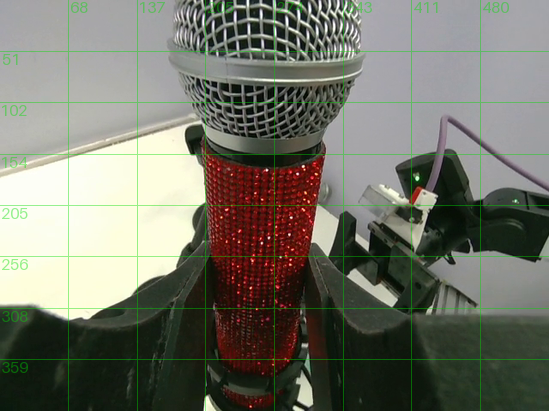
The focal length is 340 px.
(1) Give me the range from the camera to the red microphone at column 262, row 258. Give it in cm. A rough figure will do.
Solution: 11 cm
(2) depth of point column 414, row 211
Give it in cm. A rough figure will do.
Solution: 33 cm
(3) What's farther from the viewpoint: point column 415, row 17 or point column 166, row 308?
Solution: point column 415, row 17
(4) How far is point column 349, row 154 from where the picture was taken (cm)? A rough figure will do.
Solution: 76 cm
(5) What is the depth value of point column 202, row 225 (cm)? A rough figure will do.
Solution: 36 cm
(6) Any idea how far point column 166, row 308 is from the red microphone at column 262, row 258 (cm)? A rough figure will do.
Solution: 4 cm
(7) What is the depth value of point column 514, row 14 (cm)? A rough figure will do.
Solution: 52 cm
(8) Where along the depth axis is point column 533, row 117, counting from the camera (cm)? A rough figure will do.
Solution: 57 cm
